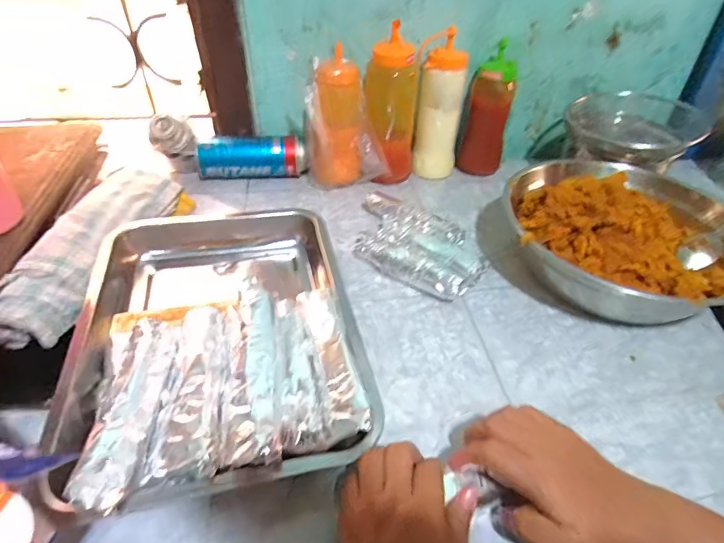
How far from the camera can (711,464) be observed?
1.209 ft

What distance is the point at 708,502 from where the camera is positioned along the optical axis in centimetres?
34.4

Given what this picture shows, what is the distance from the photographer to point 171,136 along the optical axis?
643 millimetres

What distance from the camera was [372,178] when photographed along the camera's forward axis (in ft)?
2.281

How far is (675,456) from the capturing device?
376 mm

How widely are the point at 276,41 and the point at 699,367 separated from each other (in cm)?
68.0

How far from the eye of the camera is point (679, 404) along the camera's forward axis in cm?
41.6

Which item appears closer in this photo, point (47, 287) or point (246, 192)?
point (47, 287)

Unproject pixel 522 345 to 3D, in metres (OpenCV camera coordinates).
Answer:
(0.176, 0.081, 0.467)

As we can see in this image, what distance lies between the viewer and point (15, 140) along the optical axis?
59.1 centimetres

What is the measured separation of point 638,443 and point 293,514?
31.0cm

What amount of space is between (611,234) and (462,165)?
0.346m

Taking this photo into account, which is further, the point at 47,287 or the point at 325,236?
the point at 325,236

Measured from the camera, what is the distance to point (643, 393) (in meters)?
0.426

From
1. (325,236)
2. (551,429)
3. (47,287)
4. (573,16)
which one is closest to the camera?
(551,429)

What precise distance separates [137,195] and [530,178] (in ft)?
1.657

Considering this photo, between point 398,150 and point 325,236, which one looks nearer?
point 325,236

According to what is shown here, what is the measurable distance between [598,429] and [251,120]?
653mm

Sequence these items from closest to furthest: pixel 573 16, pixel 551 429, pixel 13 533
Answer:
pixel 13 533
pixel 551 429
pixel 573 16

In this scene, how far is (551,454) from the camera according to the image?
30.8cm

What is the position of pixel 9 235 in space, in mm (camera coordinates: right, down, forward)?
(-368, -38, 447)

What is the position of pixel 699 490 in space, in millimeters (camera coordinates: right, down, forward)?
(277, 179, 350)

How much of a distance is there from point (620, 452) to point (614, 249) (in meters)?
0.211
